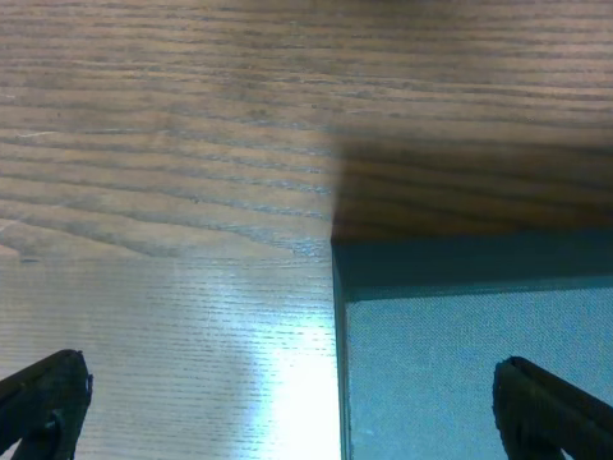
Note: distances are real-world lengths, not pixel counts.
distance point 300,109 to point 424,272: 0.107 metres.
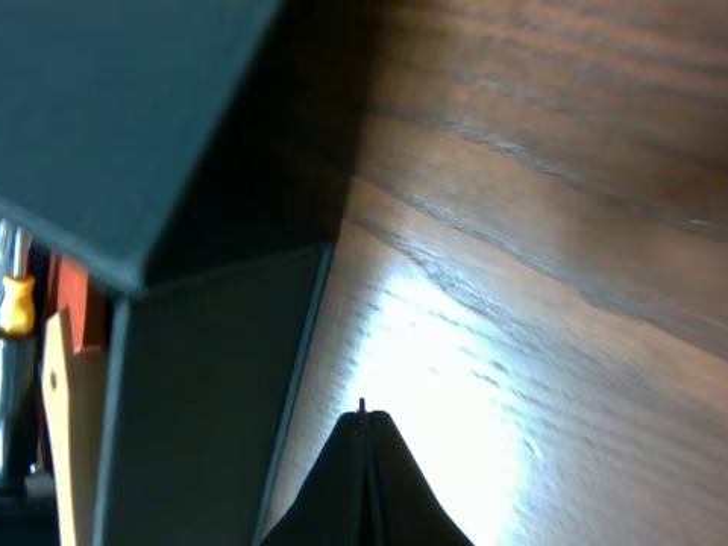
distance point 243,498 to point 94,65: 0.155 metres.
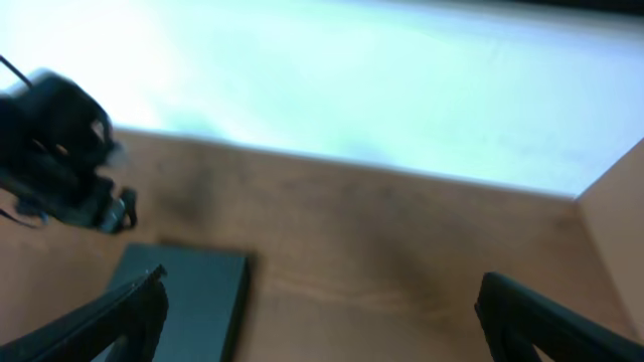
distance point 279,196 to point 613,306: 0.699 metres.
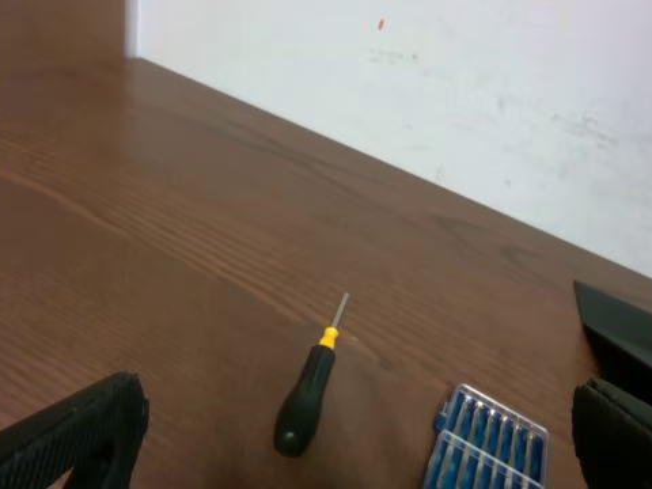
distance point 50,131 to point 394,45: 0.396 metres.
